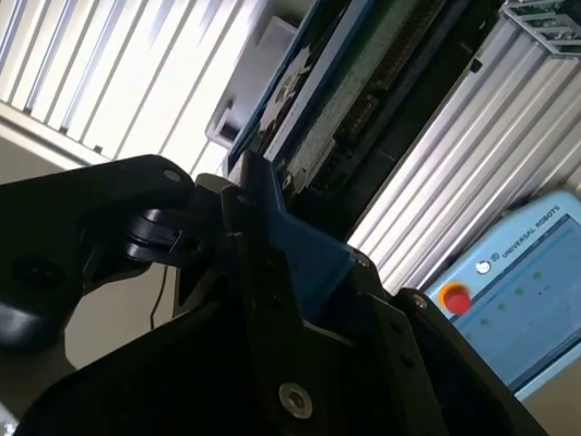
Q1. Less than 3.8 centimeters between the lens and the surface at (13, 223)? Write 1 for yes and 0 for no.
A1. 0

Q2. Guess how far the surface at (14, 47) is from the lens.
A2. Approx. 40.8 centimeters

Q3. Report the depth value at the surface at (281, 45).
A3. Approx. 42.2 centimeters

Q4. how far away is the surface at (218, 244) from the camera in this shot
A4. Approx. 10.2 centimeters

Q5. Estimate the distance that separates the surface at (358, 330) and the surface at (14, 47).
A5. Approx. 46.7 centimeters

